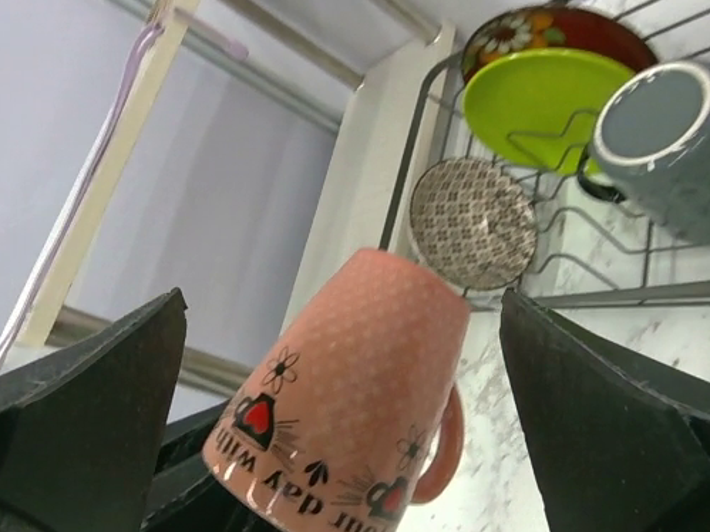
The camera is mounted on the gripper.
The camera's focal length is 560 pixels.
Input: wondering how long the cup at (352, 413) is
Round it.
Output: 9 centimetres
